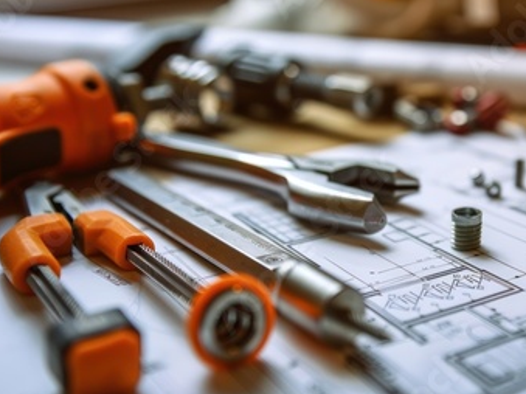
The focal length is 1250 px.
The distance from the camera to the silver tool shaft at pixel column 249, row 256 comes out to 546mm.
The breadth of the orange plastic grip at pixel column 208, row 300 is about 37mm.
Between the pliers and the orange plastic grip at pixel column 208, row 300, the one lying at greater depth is the pliers.
